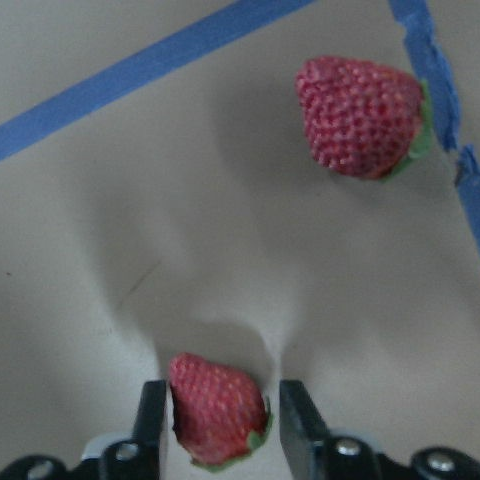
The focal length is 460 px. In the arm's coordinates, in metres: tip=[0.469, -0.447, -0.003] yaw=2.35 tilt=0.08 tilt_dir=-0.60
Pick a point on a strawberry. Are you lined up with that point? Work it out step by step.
Strawberry: at (367, 109)
Where the gripper would land: (222, 408)
Error right in the image ≈ 0.037 m
Error up in the image ≈ 0.094 m
Image right, in the arm's axes = (cos(yaw), sin(yaw)) = (cos(2.35), sin(2.35)) = (-0.703, 0.711)
Image up, in the arm's axes = (-sin(yaw), cos(yaw)) = (-0.711, -0.703)
Move = error right * image right + error up * image up = 0.037 * (-0.703, 0.711) + 0.094 * (-0.711, -0.703) = (-0.093, -0.040) m
Target = tip + move = (0.469, -0.447) + (-0.093, -0.040) = (0.376, -0.487) m
Length of the move = sqrt((-0.093)^2 + (-0.040)^2) = 0.101 m
Lined up (within 0.02 m)? 0.101 >= 0.02, so no
